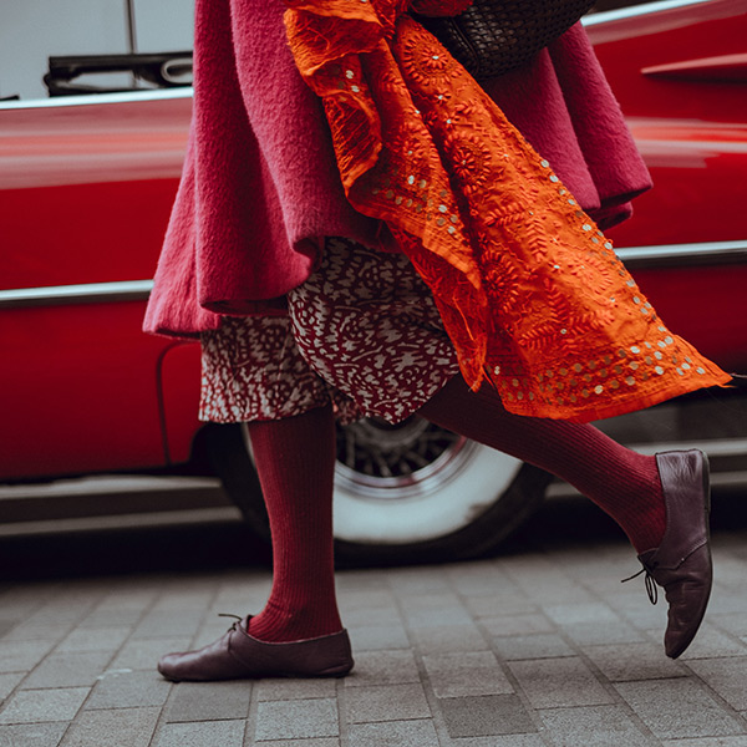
* **larger camera distance the ribbed knit stocking at pixel (562, 457) or the car wheel at pixel (402, 491):** The car wheel
* **range the car wheel at pixel (402, 491) to the paving stone at pixel (591, 727):** 1.04 m
* **greater camera distance (the paving stone at pixel (591, 727), the surface at (705, 91)):** The surface at (705, 91)
* **the burgundy floral skirt at pixel (331, 345) depth (from camera):** 1.94 m
